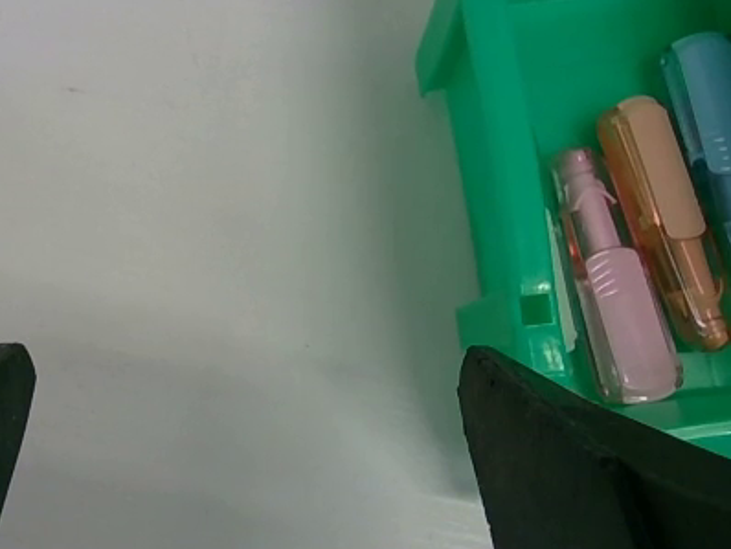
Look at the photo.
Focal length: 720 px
How far is the green bin @ [458, 15] beyond where the jaws currently end, along the gripper axis in centimetres? Tell me briefly.
Something like 9.3cm.

State the lateral offset of the green bin @ [458, 15] with respect to the gripper tips. [centimetres] Tell me briefly.
Something like 5.6cm to the right.

